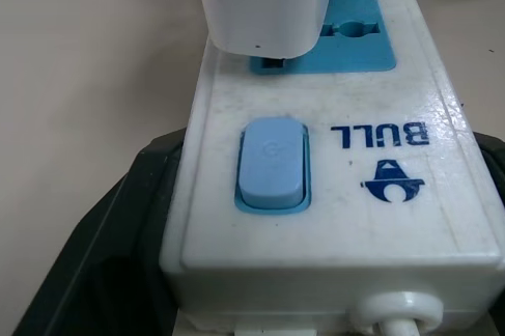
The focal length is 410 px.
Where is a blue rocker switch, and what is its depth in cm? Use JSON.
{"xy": [272, 165], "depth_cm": 6.6}
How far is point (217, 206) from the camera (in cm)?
6.5
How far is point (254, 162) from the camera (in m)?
0.067
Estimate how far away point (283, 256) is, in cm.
6.0
